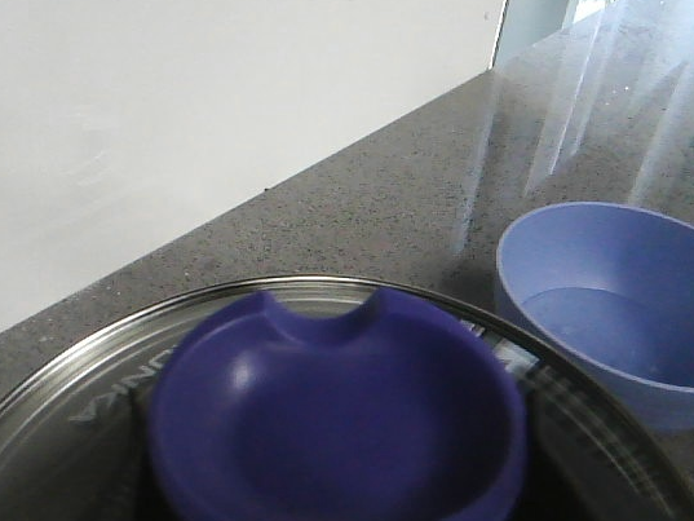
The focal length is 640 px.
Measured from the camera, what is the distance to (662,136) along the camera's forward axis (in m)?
0.629

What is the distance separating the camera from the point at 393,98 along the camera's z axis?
1.942 ft

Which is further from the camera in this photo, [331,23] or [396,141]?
[396,141]

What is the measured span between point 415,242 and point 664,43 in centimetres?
57.8

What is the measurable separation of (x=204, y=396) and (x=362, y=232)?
36.4 cm

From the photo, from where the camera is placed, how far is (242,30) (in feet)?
1.328

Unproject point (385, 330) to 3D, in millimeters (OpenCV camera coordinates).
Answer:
(8, 14, 126)

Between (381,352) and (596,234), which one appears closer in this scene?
(381,352)

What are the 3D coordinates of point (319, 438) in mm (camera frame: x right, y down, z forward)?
(-5, 31, 113)

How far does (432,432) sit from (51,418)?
9.8 cm

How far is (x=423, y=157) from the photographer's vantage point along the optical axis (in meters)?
0.559

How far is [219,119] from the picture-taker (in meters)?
0.424

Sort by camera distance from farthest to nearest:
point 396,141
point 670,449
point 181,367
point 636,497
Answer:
point 396,141 > point 670,449 > point 181,367 > point 636,497

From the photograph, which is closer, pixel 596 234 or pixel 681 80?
pixel 596 234

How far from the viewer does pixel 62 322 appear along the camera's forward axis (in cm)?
37.7

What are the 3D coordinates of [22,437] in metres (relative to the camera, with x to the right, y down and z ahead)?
(-0.077, 0.042, 0.152)

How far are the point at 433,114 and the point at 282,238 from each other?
24.8 cm

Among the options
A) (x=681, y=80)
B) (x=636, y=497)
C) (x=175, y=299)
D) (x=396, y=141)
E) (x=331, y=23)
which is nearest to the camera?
(x=636, y=497)

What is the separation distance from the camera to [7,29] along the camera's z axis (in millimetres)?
292

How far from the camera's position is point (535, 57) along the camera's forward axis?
76.4cm

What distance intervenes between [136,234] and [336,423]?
13.07 inches

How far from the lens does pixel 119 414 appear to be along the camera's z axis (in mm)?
99
